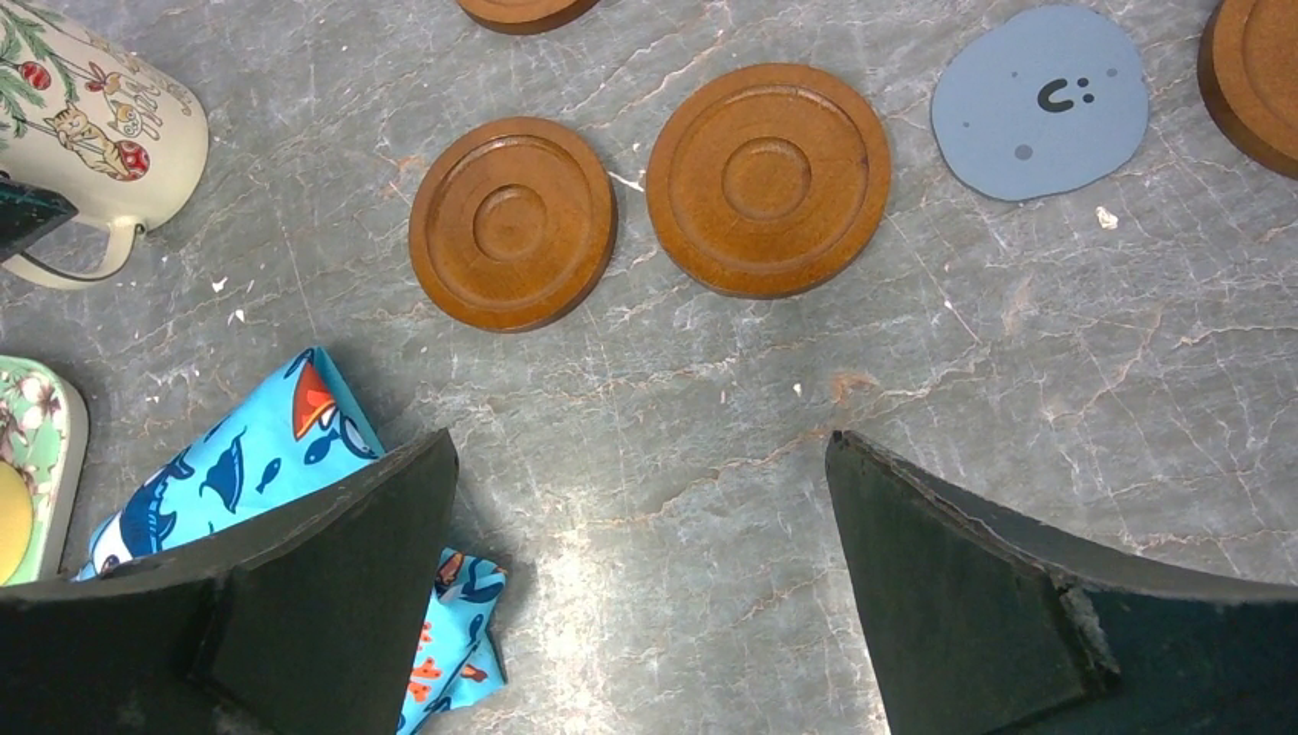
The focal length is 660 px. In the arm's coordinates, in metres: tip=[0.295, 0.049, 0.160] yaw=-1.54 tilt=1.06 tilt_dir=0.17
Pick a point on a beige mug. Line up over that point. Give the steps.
Beige mug: pixel (101, 121)
Going straight down, the gripper lands at: (726, 459)
Error right in the picture: about -0.311 m
Error up in the picture: about 0.175 m
Picture right, in the arm's axes = (cos(yaw), sin(yaw)) = (cos(-1.54), sin(-1.54)) = (0.031, -1.000)
Picture up, in the arm's axes = (-sin(yaw), cos(yaw)) = (1.000, 0.031)
Move = error right * picture right + error up * picture up = -0.311 * (0.031, -1.000) + 0.175 * (1.000, 0.031) = (0.165, 0.316) m
New position = tip + move = (0.295, 0.049) + (0.165, 0.316) = (0.460, 0.365) m
Distance to move = sqrt(0.165^2 + 0.316^2) = 0.356 m
Already lined up (within 0.02 m)? 0.356 >= 0.02, so no
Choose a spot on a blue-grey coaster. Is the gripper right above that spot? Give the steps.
Blue-grey coaster: pixel (1038, 95)
Going straight down, the gripper lands at: (726, 459)
Error right in the picture: about 0.139 m
Error up in the picture: about 0.153 m
Picture right, in the arm's axes = (cos(yaw), sin(yaw)) = (cos(-1.54), sin(-1.54)) = (0.031, -1.000)
Picture up, in the arm's axes = (-sin(yaw), cos(yaw)) = (1.000, 0.031)
Move = error right * picture right + error up * picture up = 0.139 * (0.031, -1.000) + 0.153 * (1.000, 0.031) = (0.157, -0.134) m
New position = tip + move = (0.295, 0.049) + (0.157, -0.134) = (0.452, -0.085) m
Distance to move = sqrt(0.157^2 + (-0.134)^2) = 0.206 m
Lined up (within 0.02 m)? 0.206 >= 0.02, so no
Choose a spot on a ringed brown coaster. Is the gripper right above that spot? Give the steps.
Ringed brown coaster: pixel (769, 161)
Going straight down, the gripper lands at: (726, 459)
Error right in the picture: about 0.024 m
Error up in the picture: about 0.135 m
Picture right, in the arm's axes = (cos(yaw), sin(yaw)) = (cos(-1.54), sin(-1.54)) = (0.031, -1.000)
Picture up, in the arm's axes = (-sin(yaw), cos(yaw)) = (1.000, 0.031)
Move = error right * picture right + error up * picture up = 0.024 * (0.031, -1.000) + 0.135 * (1.000, 0.031) = (0.136, -0.020) m
New position = tip + move = (0.295, 0.049) + (0.136, -0.020) = (0.431, 0.029) m
Distance to move = sqrt(0.136^2 + (-0.020)^2) = 0.137 m
Lined up (within 0.02 m)? 0.137 >= 0.02, so no
